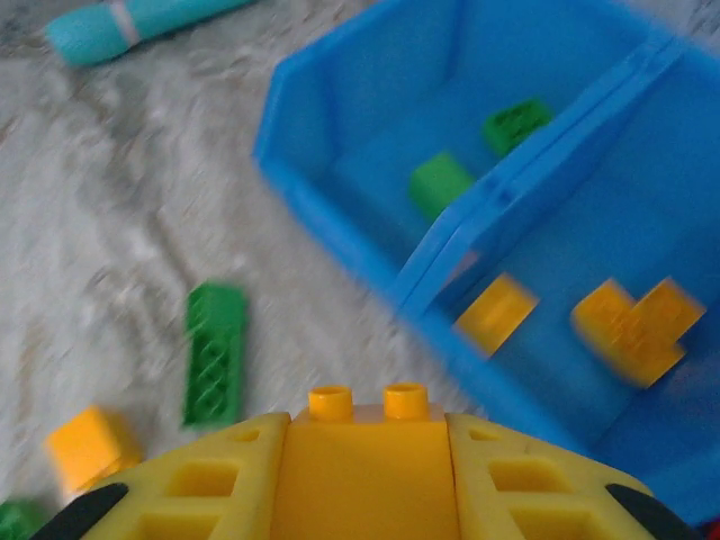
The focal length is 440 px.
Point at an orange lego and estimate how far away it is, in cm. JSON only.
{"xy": [491, 320], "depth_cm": 29.2}
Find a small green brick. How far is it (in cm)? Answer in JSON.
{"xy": [441, 179], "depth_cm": 32.1}
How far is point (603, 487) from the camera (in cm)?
6.1
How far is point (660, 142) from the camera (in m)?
0.31
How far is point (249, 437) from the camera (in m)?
0.08
